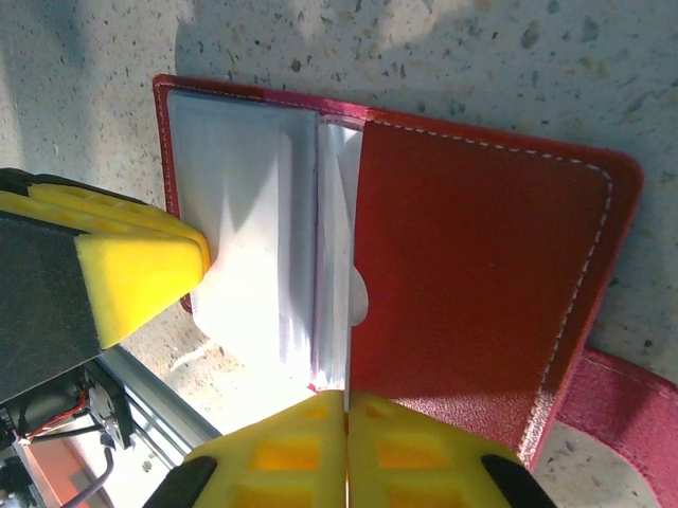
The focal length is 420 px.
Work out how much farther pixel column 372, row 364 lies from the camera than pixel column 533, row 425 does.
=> 2.7 cm.
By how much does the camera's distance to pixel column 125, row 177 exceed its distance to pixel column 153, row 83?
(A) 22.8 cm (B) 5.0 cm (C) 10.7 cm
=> B
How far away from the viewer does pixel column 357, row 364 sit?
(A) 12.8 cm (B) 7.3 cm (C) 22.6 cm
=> A
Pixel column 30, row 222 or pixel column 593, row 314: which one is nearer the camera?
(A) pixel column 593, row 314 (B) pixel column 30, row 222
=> A
